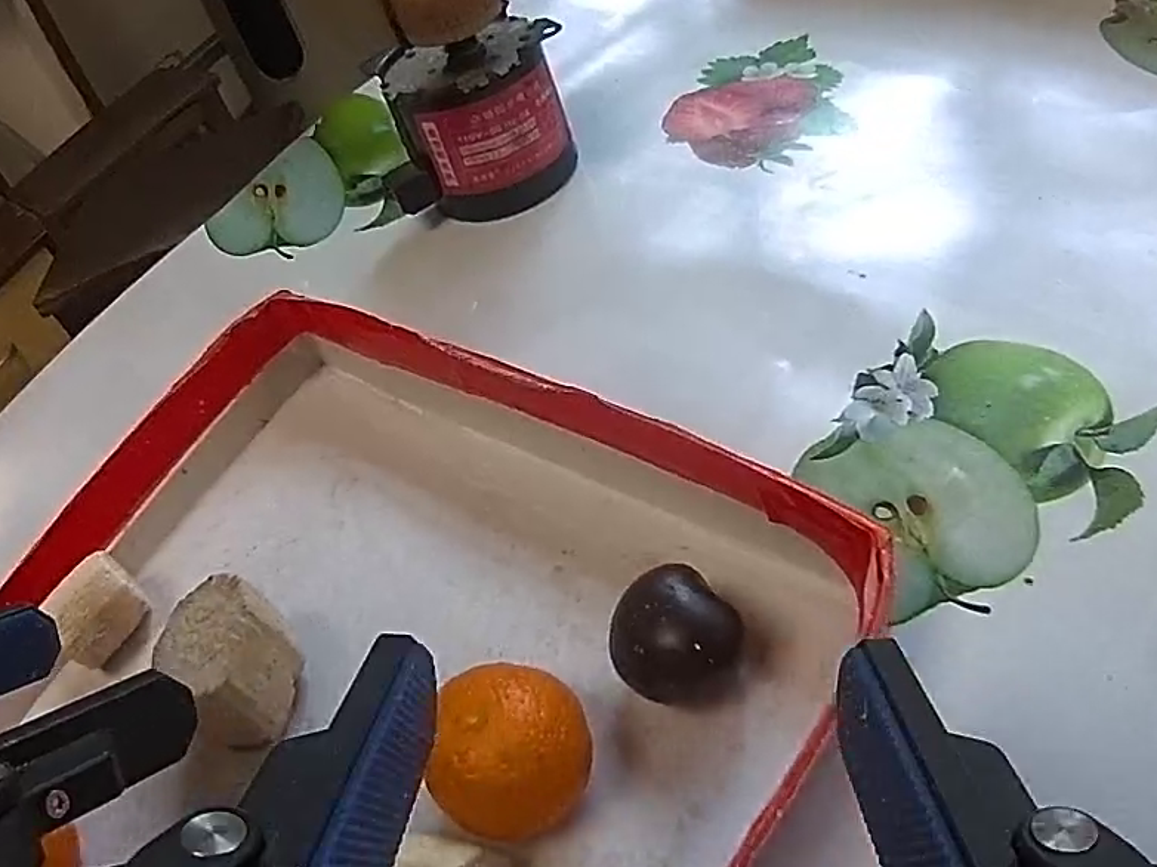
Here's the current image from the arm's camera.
If the arm slides the green fruit at [956, 508] to the right in the image, does that move it toward or away from the dark purple fruit at [676, 641]? away from
If the screen darkens row by row starting at the bottom, which of the dark purple fruit at [676, 641] or the green fruit at [956, 508] goes dark first? the dark purple fruit
Which way, rightward or leftward in the camera's view, must the dark purple fruit at [676, 641] be slid to knock into the green fruit at [956, 508]? rightward
Which is nearer to bumping into the bottom border of the picture: the green fruit at [956, 508] or the dark purple fruit at [676, 641]? the dark purple fruit
